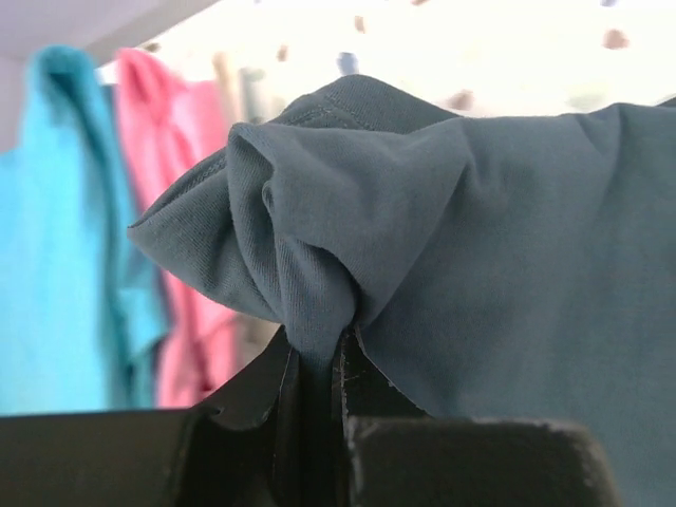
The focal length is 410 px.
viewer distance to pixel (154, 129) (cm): 21.9
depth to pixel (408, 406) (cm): 7.3
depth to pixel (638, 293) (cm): 15.5
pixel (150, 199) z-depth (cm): 21.0
